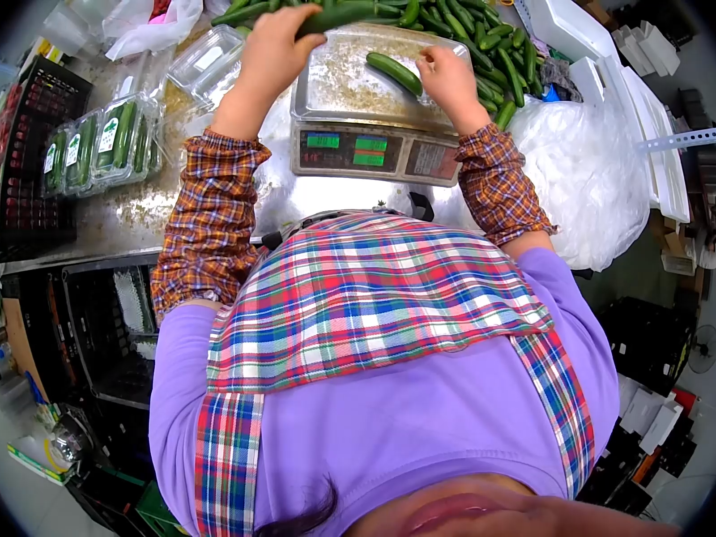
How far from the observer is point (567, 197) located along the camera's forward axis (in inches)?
15.40

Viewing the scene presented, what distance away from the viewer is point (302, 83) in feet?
1.23

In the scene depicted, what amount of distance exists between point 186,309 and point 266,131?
1.336ft

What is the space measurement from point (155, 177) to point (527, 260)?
2.192ft

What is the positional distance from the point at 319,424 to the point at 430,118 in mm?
474

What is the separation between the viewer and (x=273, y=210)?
0.50 m

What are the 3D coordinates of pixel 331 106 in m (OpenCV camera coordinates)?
(-0.041, -0.263, 0.390)

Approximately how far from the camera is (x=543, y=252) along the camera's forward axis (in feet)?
0.88

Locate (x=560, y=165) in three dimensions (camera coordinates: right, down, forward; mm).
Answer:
(402, -204, 406)

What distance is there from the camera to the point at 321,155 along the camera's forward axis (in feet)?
1.50

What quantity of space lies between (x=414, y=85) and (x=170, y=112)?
1.655 ft

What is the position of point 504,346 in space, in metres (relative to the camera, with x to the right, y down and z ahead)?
(0.101, 0.053, 0.164)

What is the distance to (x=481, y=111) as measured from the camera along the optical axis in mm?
302

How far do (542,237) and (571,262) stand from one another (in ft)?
0.65

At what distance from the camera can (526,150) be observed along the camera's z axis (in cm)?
42.1

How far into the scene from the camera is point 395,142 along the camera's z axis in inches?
17.57

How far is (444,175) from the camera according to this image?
49.8cm

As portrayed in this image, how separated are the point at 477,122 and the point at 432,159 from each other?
174 mm
